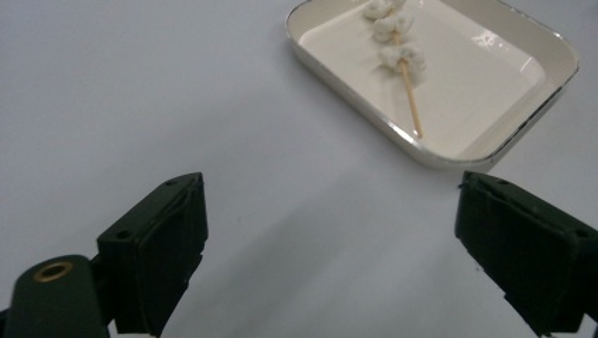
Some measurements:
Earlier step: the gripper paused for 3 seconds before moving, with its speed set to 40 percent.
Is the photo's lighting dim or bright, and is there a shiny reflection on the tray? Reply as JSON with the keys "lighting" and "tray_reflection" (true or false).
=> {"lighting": "dim", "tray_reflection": true}
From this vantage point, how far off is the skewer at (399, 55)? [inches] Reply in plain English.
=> In this image, the depth of the skewer at (399, 55) is roughly 8.1 in.
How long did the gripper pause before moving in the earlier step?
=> The gripper paused for 3 seconds.
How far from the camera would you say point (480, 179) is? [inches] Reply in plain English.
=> The camera's distance to point (480, 179) comes out to 3.4 in.
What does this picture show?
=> A wooden skewer with white lumps on it lies in a shallow white tray with a dark rim on a pale surface, with two dark gripper fingers in the foreground.
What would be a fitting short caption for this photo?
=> Skewer in a white tray
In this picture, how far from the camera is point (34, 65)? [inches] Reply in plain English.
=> Seen from the camera, point (34, 65) lies at a depth of 7.2 in.
